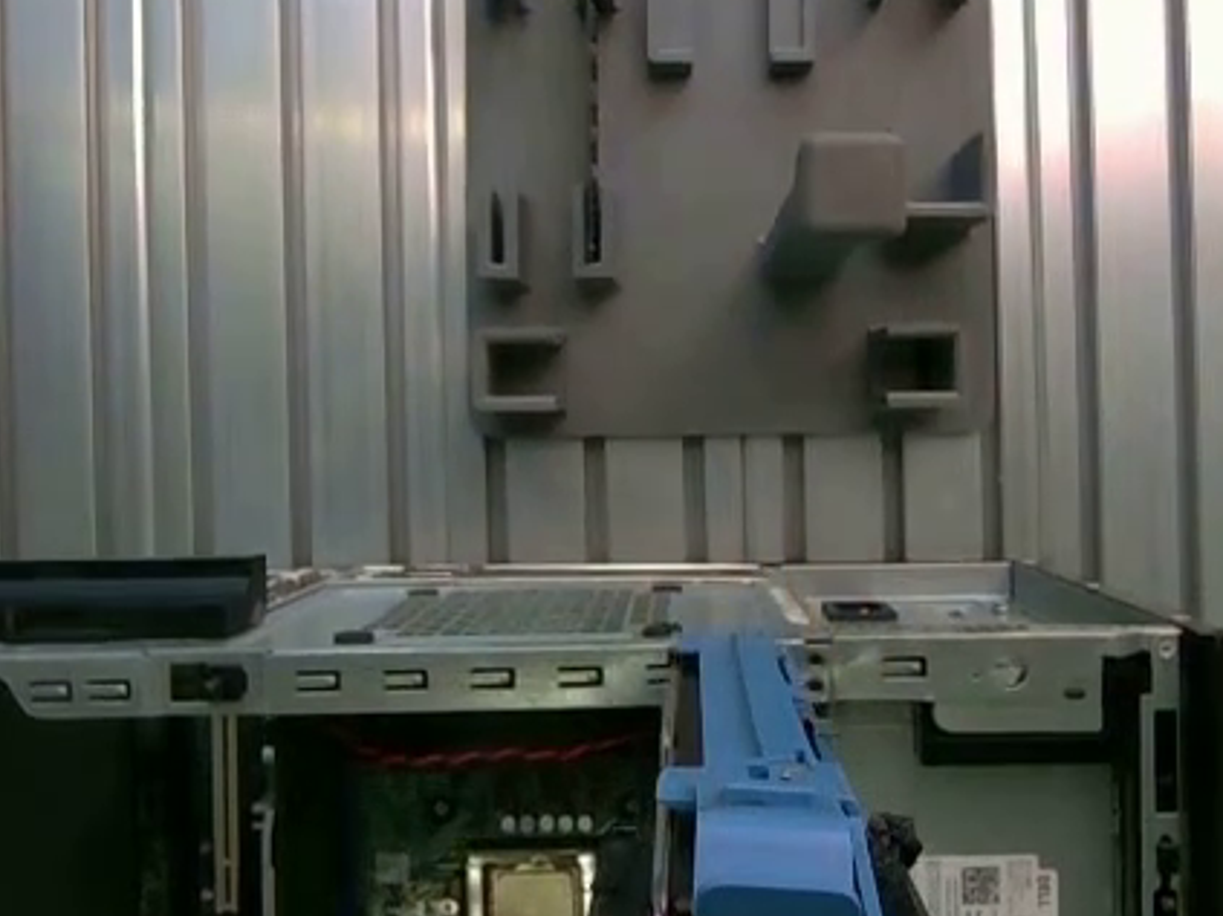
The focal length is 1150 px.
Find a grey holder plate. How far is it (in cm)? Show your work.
Position in the image: (730, 82)
Edge pixels: (470, 161), (993, 153)
Size in pixels = sqrt((993 - 470)**2 + (161 - 153)**2) = 523 px
Physical size ~ 20.0 cm
Distance = focal length * physical size / size in pixels = 1150 * 20.0 / 523 = 44.0 cm
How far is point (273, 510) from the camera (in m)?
0.46
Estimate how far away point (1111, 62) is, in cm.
45.8
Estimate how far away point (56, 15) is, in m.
0.46
